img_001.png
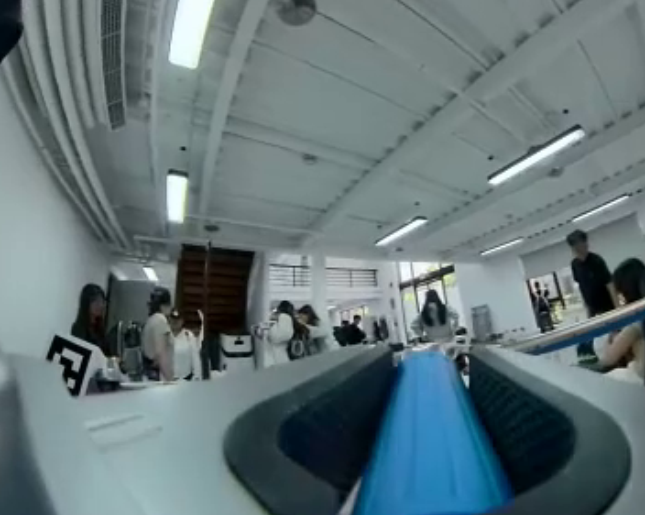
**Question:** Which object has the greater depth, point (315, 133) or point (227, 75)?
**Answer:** point (315, 133)

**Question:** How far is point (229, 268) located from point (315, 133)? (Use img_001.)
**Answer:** They're about 3.15 m apart.

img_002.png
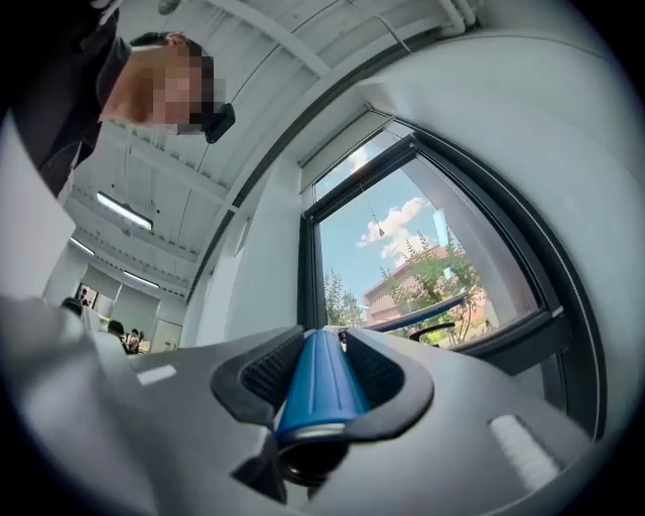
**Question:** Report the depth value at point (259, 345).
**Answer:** About 0.06 m from the camera.

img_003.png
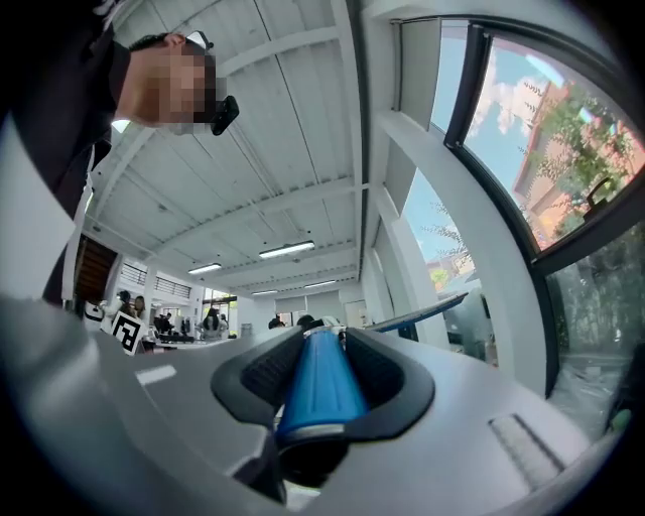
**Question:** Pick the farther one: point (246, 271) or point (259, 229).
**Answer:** My answer is point (246, 271).

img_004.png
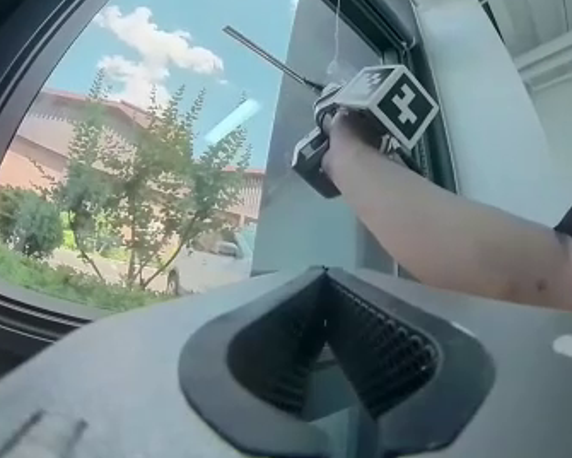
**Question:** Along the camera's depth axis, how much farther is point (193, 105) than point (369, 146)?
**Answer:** 0.11 m, approximately.

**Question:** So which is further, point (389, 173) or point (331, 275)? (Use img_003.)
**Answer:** Looks like point (331, 275).

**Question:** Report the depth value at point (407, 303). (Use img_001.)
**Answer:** 4.05 m or so.

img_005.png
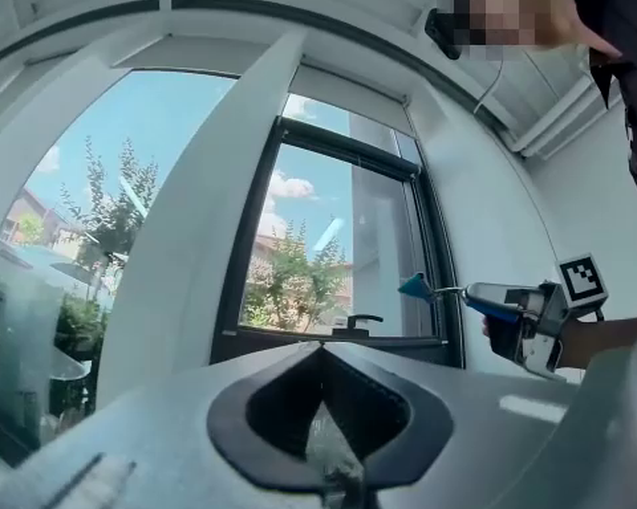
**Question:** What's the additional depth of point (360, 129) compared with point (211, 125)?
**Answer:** Close to 0.69 m.

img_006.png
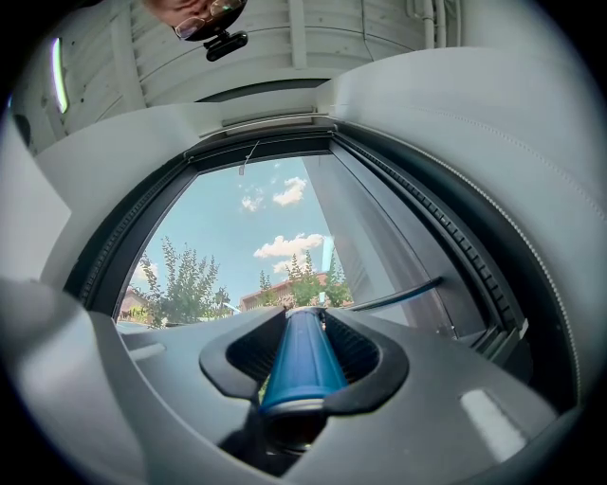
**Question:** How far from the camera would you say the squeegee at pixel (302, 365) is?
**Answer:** That's 0.05 m.

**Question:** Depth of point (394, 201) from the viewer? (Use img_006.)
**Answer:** About 0.26 m.

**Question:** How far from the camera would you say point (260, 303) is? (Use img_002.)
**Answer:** Looks like 0.48 m.

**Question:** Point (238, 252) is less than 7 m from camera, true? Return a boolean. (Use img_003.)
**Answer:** True

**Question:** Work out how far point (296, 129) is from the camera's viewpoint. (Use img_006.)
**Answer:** About 0.51 m.

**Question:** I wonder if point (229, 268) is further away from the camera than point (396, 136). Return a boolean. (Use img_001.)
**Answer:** True

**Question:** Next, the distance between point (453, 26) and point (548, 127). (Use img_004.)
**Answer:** Roughly 1.67 m in a straight line.

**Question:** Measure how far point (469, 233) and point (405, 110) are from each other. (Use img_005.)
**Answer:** Best guess: 0.99 m.

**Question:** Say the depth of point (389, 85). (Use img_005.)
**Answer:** The depth is 1.05 m.

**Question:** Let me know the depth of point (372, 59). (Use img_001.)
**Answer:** It's 1.69 m away.

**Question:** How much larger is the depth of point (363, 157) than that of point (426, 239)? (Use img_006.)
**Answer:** It's 0.15 m deeper.

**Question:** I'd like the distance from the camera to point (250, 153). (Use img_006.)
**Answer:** Roughly 0.54 m.

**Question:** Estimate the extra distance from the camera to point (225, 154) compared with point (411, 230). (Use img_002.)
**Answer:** 0.76 m farther.

